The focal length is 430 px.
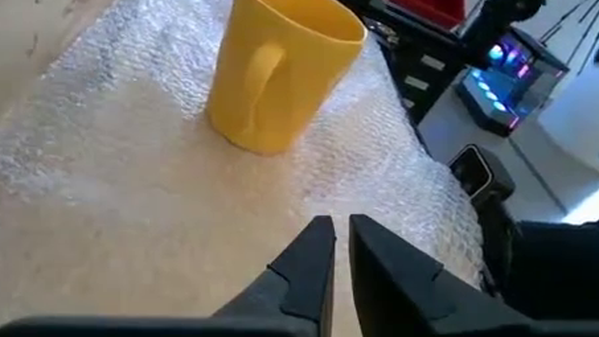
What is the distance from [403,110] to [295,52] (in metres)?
0.262

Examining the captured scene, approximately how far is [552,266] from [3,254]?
0.340m

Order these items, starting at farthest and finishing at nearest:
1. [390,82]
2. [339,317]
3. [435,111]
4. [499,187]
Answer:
[435,111], [390,82], [499,187], [339,317]

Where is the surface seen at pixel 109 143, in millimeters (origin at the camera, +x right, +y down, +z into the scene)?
(-112, -15, 248)

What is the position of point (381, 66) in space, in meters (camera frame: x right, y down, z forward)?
(0.106, -0.132, 0.557)

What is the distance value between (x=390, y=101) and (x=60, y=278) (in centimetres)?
38.8

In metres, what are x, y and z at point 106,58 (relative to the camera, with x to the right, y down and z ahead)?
(-0.141, -0.080, 0.307)

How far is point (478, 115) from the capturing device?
2.846m

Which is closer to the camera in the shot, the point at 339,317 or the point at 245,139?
the point at 339,317

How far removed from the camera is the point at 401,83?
77.1 centimetres

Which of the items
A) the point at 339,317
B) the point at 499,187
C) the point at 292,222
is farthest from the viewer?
the point at 499,187

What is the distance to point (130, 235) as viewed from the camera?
0.210 meters

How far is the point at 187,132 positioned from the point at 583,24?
382.5 cm

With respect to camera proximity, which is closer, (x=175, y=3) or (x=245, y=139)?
(x=245, y=139)

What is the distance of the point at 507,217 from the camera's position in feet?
1.037

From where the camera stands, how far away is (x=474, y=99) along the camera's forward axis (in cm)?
290.1

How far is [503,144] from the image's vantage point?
273.7 centimetres

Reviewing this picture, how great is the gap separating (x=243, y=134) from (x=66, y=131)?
0.109 m

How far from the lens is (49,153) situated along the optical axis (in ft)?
0.731

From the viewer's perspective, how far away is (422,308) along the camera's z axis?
0.061 meters

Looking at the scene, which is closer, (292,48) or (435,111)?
(292,48)

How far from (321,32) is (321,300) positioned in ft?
0.857

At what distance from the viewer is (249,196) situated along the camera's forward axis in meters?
0.270
